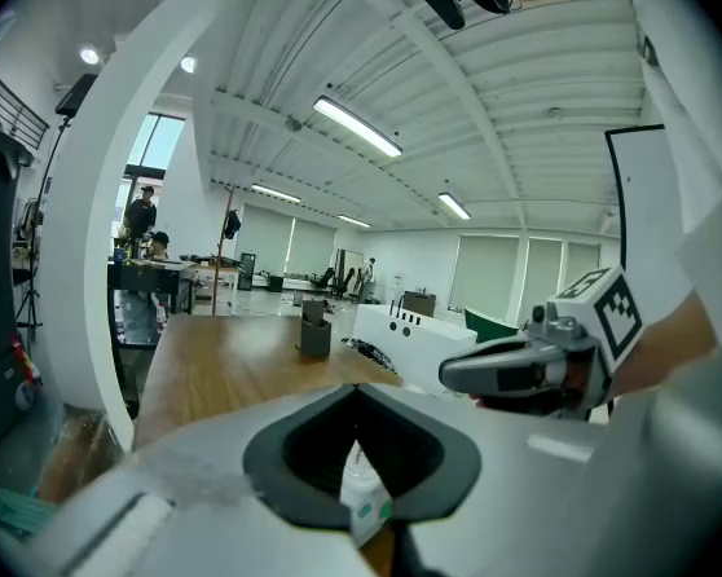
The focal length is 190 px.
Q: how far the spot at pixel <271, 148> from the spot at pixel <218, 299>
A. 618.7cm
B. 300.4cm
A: B
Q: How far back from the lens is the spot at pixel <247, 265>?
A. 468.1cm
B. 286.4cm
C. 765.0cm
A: A
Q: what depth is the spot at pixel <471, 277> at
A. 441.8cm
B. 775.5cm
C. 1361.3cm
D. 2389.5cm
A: A
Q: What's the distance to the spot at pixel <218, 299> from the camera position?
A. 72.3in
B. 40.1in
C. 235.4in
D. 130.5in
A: D
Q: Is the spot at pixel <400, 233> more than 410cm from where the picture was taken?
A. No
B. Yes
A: B
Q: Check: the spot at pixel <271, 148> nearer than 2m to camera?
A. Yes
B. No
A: B
